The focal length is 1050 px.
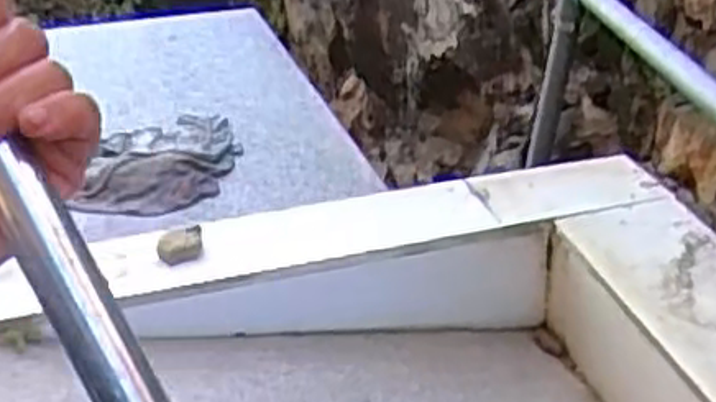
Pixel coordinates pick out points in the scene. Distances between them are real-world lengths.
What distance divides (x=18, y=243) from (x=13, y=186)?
2.1 centimetres

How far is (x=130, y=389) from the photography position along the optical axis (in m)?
0.365

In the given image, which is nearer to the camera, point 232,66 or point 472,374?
point 472,374

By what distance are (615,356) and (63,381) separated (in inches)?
17.50

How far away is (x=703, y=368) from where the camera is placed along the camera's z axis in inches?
28.89

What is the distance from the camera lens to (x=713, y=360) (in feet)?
2.434

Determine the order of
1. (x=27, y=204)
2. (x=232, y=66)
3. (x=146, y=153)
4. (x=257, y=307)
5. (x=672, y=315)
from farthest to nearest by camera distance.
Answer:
(x=232, y=66) → (x=146, y=153) → (x=257, y=307) → (x=672, y=315) → (x=27, y=204)

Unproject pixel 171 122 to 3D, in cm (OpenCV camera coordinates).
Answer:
(-24.1, -10.1, 136.0)

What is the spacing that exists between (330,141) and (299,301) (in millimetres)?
502

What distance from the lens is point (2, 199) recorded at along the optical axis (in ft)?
1.256

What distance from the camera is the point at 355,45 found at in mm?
1971

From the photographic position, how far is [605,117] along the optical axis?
1163 millimetres

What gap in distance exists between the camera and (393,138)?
1.934m

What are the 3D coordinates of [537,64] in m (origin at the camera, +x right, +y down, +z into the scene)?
(0.222, -0.168, 1.303)

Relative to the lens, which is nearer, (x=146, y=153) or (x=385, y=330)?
(x=385, y=330)

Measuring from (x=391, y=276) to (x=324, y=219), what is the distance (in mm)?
86

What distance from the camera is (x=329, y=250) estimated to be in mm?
901

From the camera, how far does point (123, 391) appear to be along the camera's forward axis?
364 millimetres

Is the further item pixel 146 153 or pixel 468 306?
pixel 146 153

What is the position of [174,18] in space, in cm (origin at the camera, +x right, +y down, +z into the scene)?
(-30.2, -29.9, 174.1)

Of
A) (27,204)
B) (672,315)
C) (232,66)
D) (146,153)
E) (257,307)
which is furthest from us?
(232,66)

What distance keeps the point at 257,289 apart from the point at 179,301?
6.4 cm

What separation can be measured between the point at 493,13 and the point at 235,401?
74.3 centimetres
